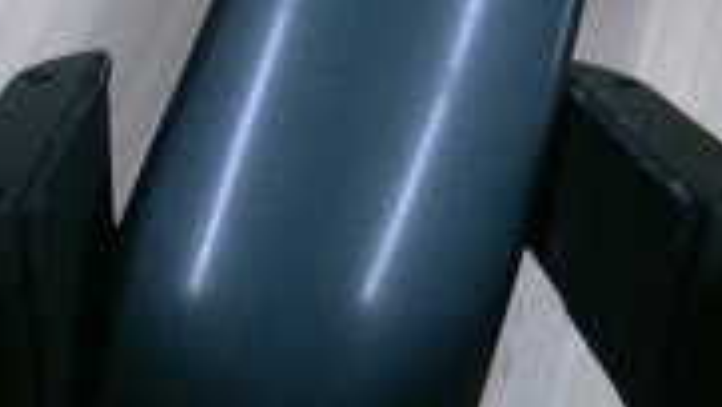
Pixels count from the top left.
The spot at (117,365) has a depth from the camera of 9 cm.
Measured in 3D, the distance from the black stapler located at (380,105) to the spot at (117,365) is 4 cm.
Looking through the camera, the black stapler located at (380,105) is about 9 cm away.
The spot at (33,325) is at a depth of 8 cm.
In this image, the depth of the spot at (580,221) is roughly 10 cm.
From the lens, the spot at (392,129) is about 9 cm away.
Measured point to point, the spot at (33,325) and the spot at (13,125) are 2 cm apart.
